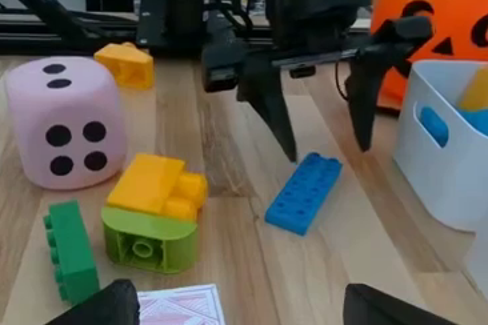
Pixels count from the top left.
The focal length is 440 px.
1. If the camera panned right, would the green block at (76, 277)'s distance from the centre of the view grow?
yes
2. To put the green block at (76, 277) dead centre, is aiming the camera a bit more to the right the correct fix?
no
